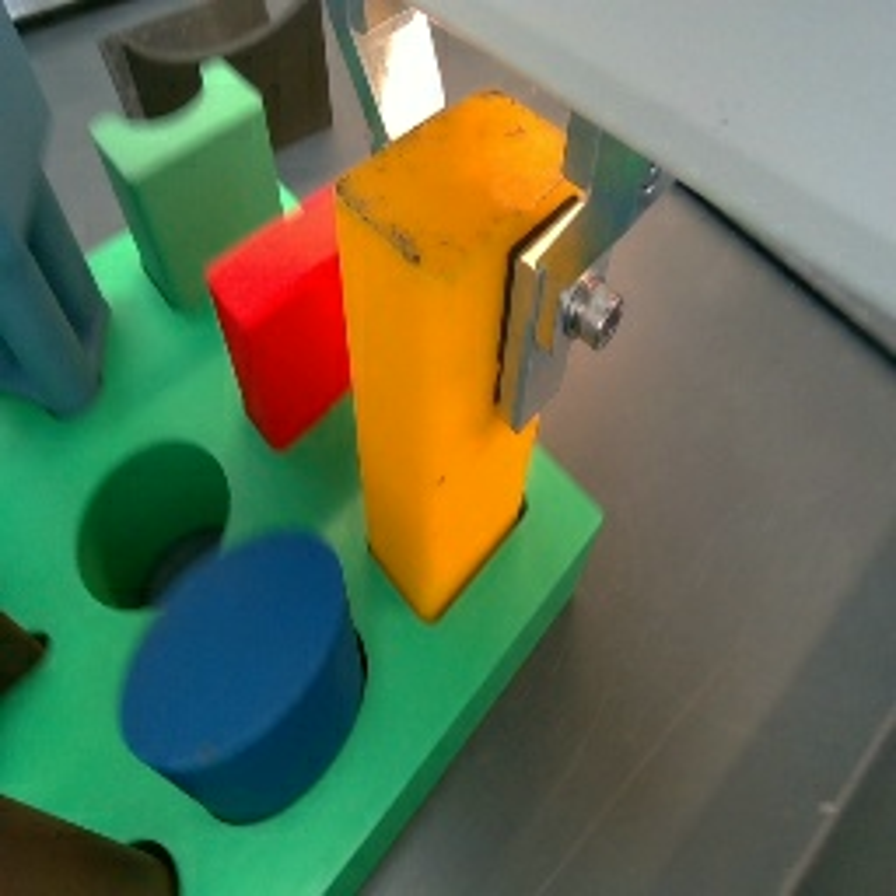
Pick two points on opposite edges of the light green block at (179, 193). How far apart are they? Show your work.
True size ≈ 6.0 cm
Opposite edges: (122, 216), (272, 157)
Apparent size = √((272 − 122)² + (216 − 157)²) = 161 px
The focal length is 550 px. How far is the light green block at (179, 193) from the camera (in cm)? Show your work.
Depth = focal length × true size ÷ apparent size = 550 × 6.0 ÷ 161 = 20.5 cm
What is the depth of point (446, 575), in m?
0.169
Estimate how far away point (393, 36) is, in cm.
12.0
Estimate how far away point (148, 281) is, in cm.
24.1
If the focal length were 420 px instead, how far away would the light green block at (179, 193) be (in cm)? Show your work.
Depth = focal length × true size ÷ apparent size = 420 × 6.0 ÷ 161 = 15.7 cm
